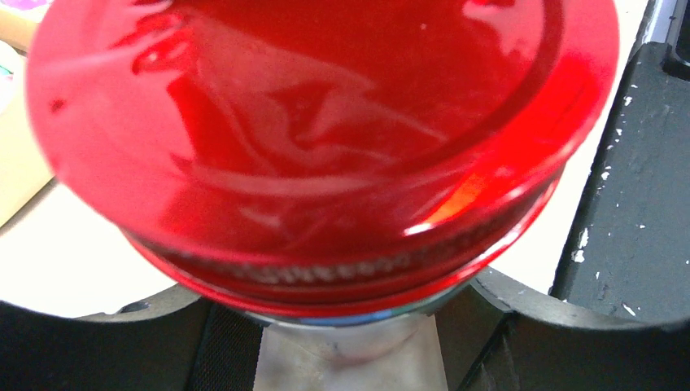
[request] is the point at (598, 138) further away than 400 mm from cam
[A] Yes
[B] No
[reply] B
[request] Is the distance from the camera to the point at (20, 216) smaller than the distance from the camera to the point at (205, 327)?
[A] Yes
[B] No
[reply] B
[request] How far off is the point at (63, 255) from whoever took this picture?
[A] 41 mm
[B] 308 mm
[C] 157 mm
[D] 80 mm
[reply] C
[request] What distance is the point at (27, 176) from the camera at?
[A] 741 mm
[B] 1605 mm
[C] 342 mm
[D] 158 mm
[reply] D
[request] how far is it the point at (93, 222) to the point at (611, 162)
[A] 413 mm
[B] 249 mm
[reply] B
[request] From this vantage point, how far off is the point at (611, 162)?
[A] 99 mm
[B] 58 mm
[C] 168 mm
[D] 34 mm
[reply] C
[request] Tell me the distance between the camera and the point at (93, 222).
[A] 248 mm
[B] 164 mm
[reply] B
